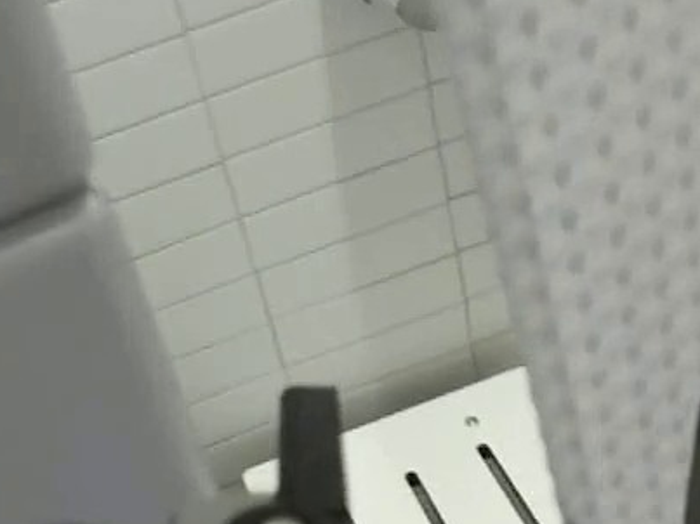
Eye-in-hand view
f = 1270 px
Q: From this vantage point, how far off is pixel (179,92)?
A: 131.8 centimeters
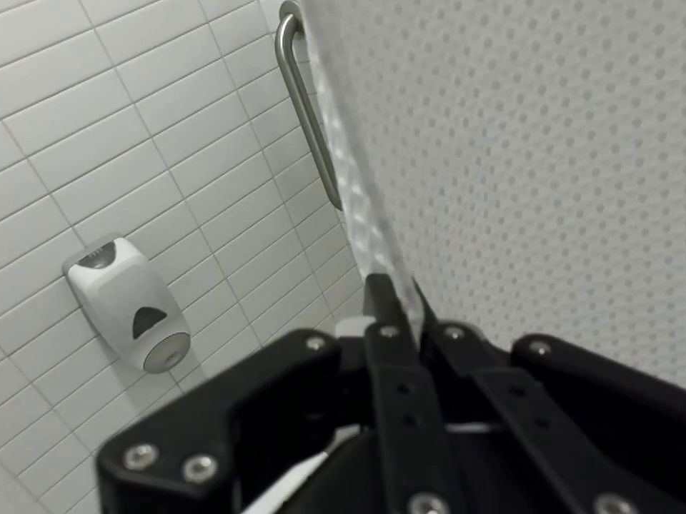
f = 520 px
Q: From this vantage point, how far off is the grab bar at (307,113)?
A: 120.0 centimeters
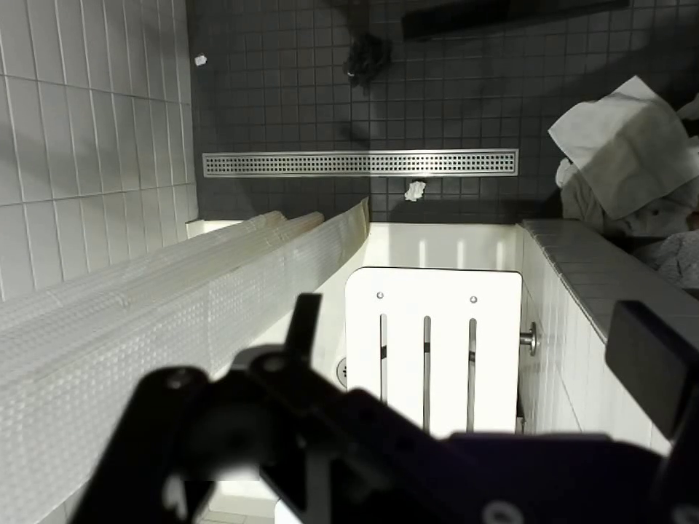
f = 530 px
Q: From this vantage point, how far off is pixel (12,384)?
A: 42.8 centimeters
